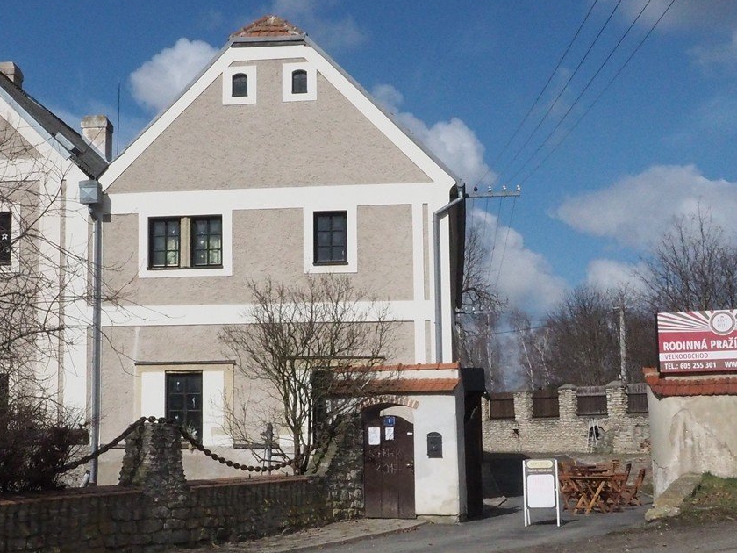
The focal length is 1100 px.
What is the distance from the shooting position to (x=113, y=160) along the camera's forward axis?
75.3 ft

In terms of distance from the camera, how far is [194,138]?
75.5ft

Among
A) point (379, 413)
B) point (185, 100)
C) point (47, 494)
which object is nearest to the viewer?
point (47, 494)

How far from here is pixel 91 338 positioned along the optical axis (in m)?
22.2

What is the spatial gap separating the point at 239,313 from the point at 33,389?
22.0 feet

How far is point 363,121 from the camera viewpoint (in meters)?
23.2

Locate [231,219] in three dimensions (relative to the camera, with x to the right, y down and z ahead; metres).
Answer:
(-2.85, -1.18, 22.73)

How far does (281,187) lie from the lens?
2279 centimetres

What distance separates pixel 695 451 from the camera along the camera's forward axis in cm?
2060

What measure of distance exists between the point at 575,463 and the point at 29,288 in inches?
583

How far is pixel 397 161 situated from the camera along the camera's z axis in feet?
75.6

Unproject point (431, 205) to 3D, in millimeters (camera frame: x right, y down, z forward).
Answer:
(1261, -1437, 22750)

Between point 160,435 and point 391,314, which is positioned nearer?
point 160,435

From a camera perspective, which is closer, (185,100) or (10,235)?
(10,235)

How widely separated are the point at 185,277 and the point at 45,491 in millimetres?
9257

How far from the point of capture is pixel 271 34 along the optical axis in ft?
76.7

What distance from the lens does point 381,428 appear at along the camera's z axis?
64.2 ft

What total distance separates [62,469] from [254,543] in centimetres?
340

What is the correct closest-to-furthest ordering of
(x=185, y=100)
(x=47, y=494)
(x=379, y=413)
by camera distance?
(x=47, y=494), (x=379, y=413), (x=185, y=100)

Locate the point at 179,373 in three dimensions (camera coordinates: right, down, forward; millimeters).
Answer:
(-3848, 1975, 22177)

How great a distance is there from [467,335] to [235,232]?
5331 centimetres

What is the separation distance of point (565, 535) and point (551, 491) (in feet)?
6.02
